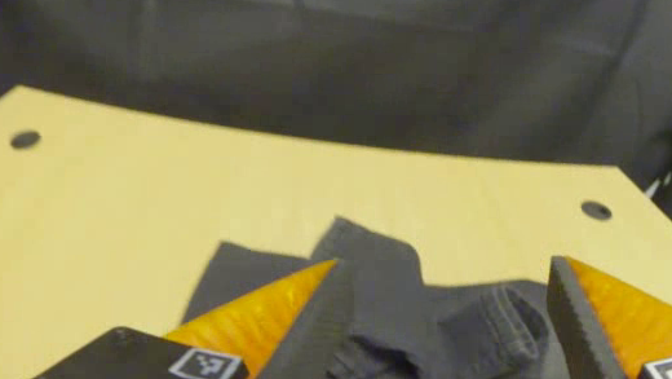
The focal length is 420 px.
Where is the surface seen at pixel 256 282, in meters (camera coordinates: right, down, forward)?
(-0.081, 0.104, 0.393)

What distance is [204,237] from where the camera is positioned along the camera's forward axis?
45.0 cm

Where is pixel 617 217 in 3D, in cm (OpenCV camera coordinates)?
(43.8, 7.7, 55.5)

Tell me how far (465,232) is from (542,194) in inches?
7.66

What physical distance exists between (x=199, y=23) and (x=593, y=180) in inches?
32.87

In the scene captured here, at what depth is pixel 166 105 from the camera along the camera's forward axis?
2.785ft

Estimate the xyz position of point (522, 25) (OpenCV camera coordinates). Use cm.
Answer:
(33.4, -33.5, 63.7)

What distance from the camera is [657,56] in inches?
24.06

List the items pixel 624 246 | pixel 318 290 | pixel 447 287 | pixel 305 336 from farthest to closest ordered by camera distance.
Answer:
pixel 624 246, pixel 447 287, pixel 318 290, pixel 305 336

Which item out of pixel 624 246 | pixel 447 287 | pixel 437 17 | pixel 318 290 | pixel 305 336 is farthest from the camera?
pixel 437 17

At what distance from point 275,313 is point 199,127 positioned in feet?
1.981

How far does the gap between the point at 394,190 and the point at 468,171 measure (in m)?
0.154

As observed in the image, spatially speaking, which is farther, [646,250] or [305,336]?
[646,250]

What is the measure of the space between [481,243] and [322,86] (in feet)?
1.471

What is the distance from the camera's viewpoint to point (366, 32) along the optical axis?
688mm

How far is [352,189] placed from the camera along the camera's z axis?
577 millimetres

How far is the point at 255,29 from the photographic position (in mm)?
718

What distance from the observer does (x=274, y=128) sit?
82.5 cm

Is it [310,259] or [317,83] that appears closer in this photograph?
[310,259]

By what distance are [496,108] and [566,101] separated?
0.149 metres

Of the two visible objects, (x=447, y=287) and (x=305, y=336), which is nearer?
(x=305, y=336)

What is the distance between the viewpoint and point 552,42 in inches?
25.41

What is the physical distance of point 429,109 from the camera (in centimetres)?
75.4
